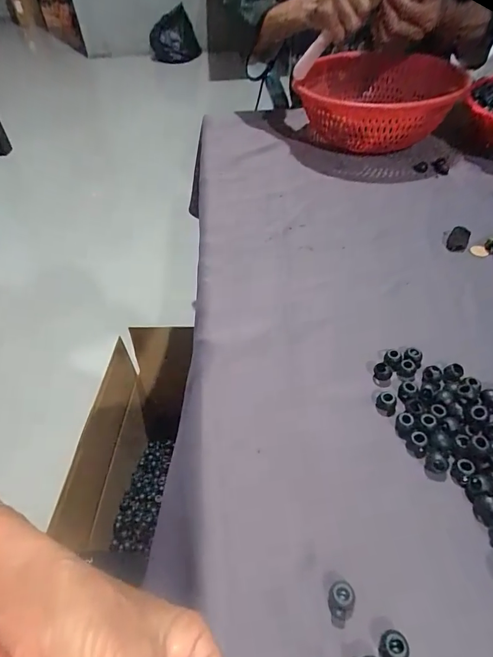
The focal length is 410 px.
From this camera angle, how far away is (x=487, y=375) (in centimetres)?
36.8

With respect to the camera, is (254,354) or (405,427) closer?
(405,427)

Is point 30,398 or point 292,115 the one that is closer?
point 292,115

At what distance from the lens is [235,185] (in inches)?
24.40

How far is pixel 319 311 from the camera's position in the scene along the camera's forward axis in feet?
1.40

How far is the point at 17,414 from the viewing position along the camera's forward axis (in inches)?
41.83

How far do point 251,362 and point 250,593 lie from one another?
18.8 cm

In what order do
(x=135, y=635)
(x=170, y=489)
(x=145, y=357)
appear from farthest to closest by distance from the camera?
(x=145, y=357), (x=170, y=489), (x=135, y=635)

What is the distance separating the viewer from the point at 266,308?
0.43m

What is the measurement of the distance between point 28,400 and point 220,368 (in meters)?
0.88

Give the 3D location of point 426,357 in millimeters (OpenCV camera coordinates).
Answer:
(164, 26, 374)

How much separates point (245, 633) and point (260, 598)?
0.02 metres

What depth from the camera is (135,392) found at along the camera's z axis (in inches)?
30.01

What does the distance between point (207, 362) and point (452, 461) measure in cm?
22.0

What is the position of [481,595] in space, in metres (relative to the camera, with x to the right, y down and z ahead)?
(0.146, 0.166, 0.256)

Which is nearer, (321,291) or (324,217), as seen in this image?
(321,291)

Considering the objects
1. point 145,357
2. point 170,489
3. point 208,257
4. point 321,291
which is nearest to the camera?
point 170,489

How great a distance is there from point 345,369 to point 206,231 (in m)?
0.28

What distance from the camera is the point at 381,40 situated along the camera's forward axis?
0.56 metres

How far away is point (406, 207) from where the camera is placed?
1.795 feet

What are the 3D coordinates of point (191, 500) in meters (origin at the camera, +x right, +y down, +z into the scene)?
(-0.042, 0.131, 0.314)

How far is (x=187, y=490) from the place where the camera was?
0.32m

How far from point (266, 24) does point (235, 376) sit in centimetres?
58.9
